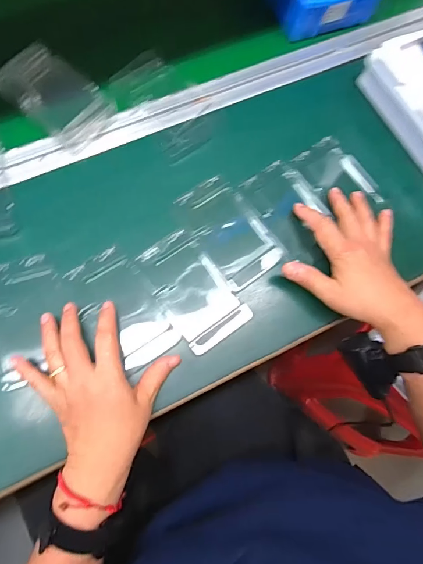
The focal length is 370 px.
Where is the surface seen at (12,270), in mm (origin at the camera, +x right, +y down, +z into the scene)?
(-208, -12, 375)

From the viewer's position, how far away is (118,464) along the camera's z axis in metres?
0.312

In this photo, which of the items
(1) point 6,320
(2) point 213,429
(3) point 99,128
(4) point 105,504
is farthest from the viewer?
(2) point 213,429

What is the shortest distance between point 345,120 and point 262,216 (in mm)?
214

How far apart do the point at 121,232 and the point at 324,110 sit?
1.072 ft

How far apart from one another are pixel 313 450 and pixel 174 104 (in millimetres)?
464

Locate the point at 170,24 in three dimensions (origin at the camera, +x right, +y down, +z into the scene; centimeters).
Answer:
(-6.6, -40.0, 58.2)

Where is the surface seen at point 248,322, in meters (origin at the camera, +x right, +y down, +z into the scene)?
(0.039, 0.045, 0.407)

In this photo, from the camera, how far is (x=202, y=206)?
429mm

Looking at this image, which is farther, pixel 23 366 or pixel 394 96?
pixel 394 96

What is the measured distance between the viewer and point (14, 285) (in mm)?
375

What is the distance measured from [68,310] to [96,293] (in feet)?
0.136

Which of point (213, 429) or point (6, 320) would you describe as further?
point (213, 429)

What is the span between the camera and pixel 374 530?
0.747ft

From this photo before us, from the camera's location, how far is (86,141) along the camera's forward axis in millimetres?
433

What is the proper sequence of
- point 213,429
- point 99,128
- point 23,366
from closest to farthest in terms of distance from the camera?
1. point 23,366
2. point 99,128
3. point 213,429

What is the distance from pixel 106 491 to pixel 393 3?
79.0 centimetres

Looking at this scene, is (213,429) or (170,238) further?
(213,429)

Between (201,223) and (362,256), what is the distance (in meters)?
0.174

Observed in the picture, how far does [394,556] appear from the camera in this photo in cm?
20.6

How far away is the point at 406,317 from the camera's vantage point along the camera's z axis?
14.35 inches

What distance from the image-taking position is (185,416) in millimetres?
500

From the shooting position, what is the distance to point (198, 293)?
0.408 m
